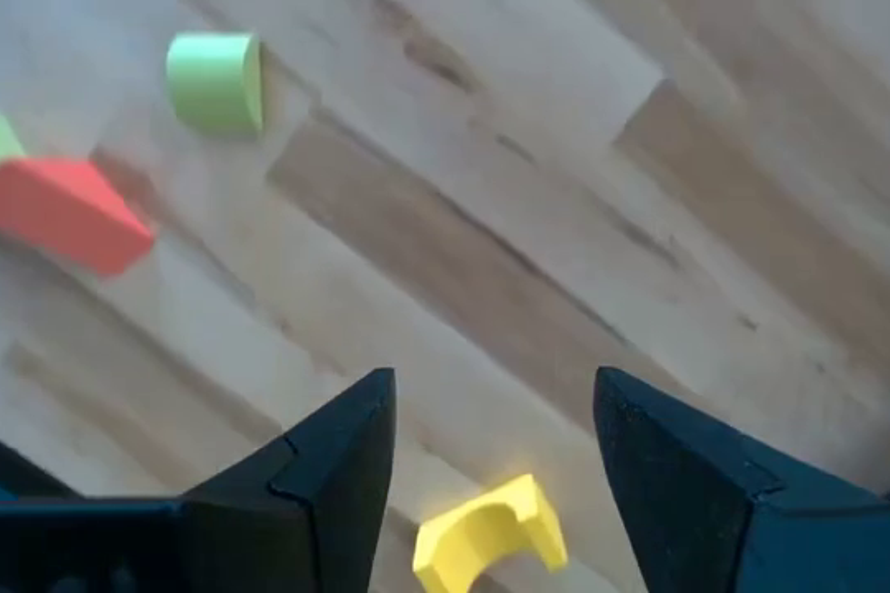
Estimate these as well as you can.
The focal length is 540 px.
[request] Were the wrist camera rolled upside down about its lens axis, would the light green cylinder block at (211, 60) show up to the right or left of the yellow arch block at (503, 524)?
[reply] right
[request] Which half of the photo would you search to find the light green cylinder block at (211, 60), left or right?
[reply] left
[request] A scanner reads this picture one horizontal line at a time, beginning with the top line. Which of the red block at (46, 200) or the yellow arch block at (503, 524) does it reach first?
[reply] the red block
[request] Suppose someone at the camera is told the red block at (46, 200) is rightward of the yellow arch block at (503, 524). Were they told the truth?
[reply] no
